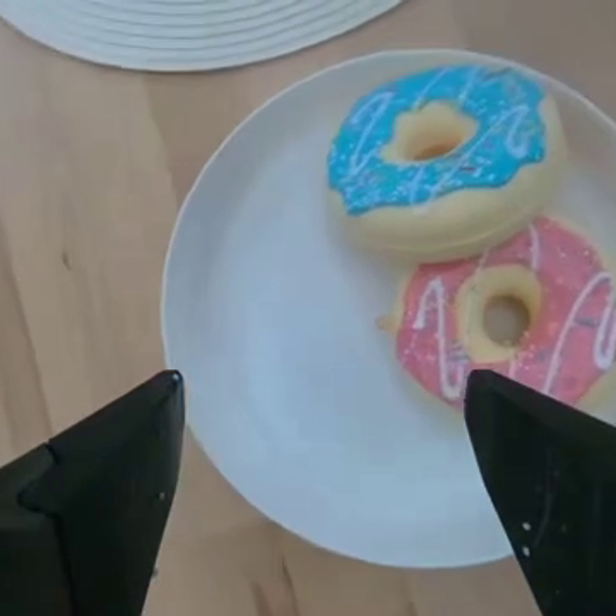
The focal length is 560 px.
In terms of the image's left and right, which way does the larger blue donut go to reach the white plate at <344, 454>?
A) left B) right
A) left
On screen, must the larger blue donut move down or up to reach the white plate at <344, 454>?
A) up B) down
B) down
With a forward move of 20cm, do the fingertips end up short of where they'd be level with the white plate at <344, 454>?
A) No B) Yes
A) No
